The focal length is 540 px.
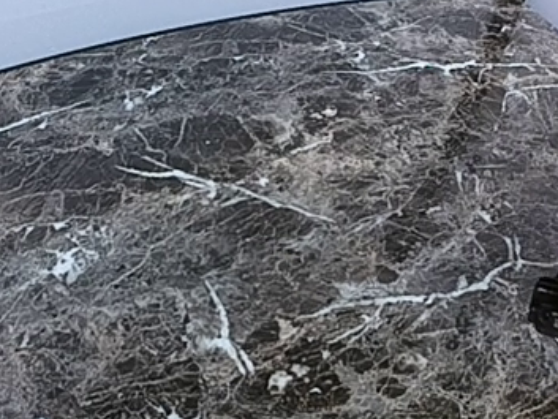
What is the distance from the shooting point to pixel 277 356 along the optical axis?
0.33 m

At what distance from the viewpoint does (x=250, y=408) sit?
30.1 centimetres

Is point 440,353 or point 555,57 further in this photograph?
point 555,57

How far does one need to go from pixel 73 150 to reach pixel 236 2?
282 millimetres

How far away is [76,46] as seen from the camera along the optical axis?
1.724 ft

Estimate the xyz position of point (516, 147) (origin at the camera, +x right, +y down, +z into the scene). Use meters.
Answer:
(0.230, -0.059, 0.492)

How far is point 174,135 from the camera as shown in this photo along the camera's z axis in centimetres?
43.8

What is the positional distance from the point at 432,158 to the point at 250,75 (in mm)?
185

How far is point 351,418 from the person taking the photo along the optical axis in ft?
1.00

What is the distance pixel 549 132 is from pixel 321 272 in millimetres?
318

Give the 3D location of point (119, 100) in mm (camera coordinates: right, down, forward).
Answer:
(-140, -97, 458)

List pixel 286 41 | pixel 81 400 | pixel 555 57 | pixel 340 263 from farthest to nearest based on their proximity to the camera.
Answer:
pixel 555 57 → pixel 286 41 → pixel 340 263 → pixel 81 400

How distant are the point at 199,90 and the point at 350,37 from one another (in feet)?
0.64

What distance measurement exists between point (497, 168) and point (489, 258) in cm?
10.9

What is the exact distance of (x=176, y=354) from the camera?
1.038 feet

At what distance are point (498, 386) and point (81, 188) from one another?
328 millimetres

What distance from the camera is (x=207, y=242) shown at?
0.37 metres

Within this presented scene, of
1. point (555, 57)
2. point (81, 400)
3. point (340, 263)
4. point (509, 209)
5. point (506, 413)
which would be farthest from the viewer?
point (555, 57)

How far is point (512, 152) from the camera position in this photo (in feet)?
1.59

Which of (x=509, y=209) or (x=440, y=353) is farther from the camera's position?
(x=509, y=209)

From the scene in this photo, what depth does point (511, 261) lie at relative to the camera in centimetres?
39.9

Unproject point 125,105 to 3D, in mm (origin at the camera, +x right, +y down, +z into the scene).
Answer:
(-133, -91, 454)

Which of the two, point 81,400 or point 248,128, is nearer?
point 81,400
